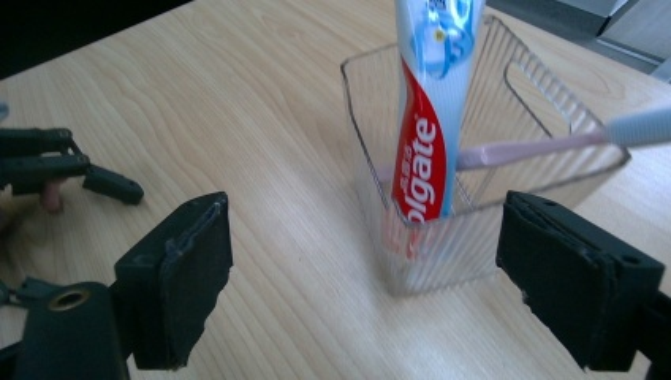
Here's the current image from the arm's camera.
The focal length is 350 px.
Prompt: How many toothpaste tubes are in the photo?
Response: There is one toothpaste tube.

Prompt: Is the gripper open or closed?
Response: It is open.

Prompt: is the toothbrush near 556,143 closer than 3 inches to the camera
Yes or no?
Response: no

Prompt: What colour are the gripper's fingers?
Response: Black.

